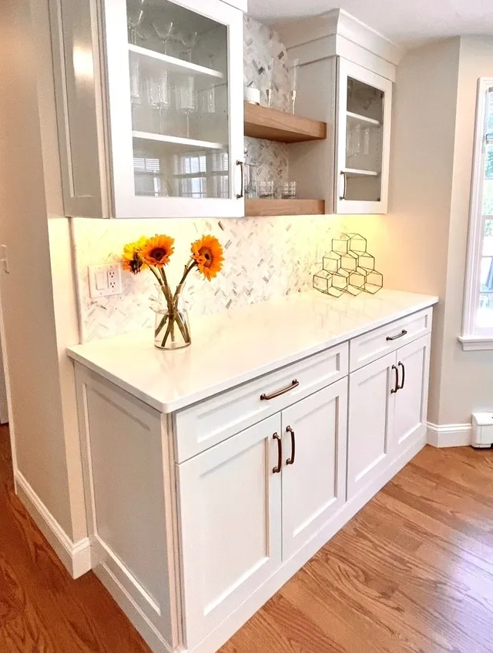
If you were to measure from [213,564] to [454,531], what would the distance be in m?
1.14

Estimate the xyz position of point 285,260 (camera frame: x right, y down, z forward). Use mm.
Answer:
(220, -371, 2298)

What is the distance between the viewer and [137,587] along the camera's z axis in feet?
4.99

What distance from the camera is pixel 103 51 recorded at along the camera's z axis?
1.20m

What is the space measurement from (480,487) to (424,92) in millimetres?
2126

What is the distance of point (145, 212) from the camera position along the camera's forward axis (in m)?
1.37

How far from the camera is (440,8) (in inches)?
67.1

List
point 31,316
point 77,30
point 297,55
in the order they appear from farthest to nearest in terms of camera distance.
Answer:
point 297,55 → point 31,316 → point 77,30

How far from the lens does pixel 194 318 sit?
1.95 m

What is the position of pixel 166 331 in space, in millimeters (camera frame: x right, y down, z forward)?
(-279, 7, 1570)

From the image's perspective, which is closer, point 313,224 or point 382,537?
point 382,537

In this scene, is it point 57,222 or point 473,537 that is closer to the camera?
point 57,222

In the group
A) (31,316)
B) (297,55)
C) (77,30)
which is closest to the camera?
(77,30)

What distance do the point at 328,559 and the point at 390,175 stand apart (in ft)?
6.57

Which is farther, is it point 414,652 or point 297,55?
point 297,55

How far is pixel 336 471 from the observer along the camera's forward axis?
5.99 feet

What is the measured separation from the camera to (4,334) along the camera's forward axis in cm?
204

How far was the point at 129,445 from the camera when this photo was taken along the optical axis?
139 centimetres

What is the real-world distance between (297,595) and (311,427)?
0.59 m

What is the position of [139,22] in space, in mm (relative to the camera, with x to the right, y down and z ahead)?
(-339, -968, 1293)

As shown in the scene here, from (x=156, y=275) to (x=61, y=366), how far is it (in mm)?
460

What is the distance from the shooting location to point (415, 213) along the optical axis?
2.35 meters

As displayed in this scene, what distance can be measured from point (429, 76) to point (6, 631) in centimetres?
299
